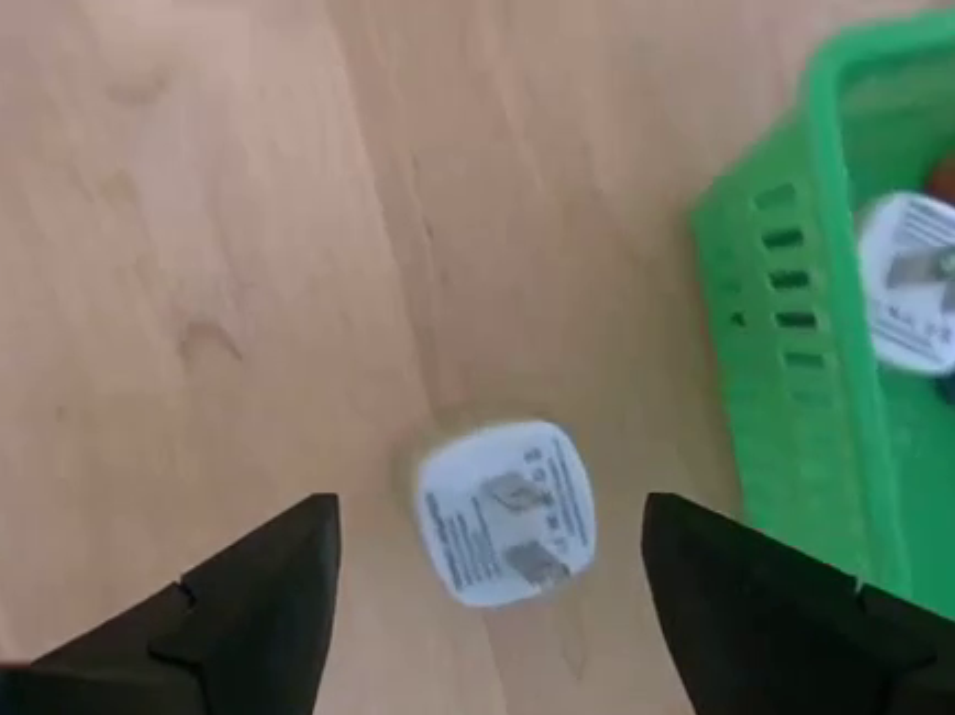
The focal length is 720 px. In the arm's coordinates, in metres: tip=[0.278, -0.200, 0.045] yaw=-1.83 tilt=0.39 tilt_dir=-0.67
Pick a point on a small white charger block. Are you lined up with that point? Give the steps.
Small white charger block: at (505, 511)
Going straight down, the gripper lands at: (473, 509)
Offset right in the image: about 0.005 m
Offset up in the image: about -0.001 m
Image right, in the arm's axes = (cos(yaw), sin(yaw)) = (cos(-1.83), sin(-1.83)) = (-0.256, -0.967)
Image up, in the arm's axes = (-sin(yaw), cos(yaw)) = (0.967, -0.256)
Move = offset right * image right + offset up * image up = 0.005 * (-0.256, -0.967) + (-0.001) * (0.967, -0.256) = (-0.002, -0.005) m
Target = tip + move = (0.278, -0.200) + (-0.002, -0.005) = (0.276, -0.205) m
Distance to move = sqrt((-0.002)^2 + (-0.005)^2) = 0.005 m
Lined up (within 0.02 m)? 0.005 < 0.02, so yes
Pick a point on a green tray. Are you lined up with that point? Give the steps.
Green tray: at (815, 331)
Going straight down, the gripper lands at: (473, 509)
Offset right in the image: about 0.053 m
Offset up in the image: about 0.030 m
Image right, in the arm's axes = (cos(yaw), sin(yaw)) = (cos(-1.83), sin(-1.83)) = (-0.256, -0.967)
Image up, in the arm's axes = (-sin(yaw), cos(yaw)) = (0.967, -0.256)
Move = offset right * image right + offset up * image up = 0.053 * (-0.256, -0.967) + 0.030 * (0.967, -0.256) = (0.015, -0.059) m
Target = tip + move = (0.278, -0.200) + (0.015, -0.059) = (0.293, -0.259) m
Distance to move = sqrt(0.015^2 + (-0.059)^2) = 0.061 m
Lined up (within 0.02 m)? 0.061 >= 0.02, so no
